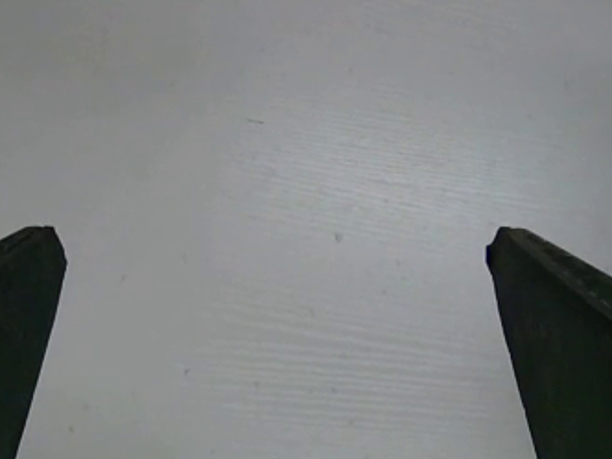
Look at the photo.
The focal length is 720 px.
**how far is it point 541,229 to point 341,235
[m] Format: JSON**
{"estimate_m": 0.127}

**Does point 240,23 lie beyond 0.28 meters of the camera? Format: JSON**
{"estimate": true}

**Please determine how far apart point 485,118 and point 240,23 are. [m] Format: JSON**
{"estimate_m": 0.162}

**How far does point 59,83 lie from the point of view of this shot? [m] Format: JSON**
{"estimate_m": 0.394}

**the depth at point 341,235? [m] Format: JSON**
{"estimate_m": 0.419}

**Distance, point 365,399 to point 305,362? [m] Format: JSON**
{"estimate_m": 0.041}

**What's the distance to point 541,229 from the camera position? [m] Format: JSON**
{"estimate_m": 0.446}

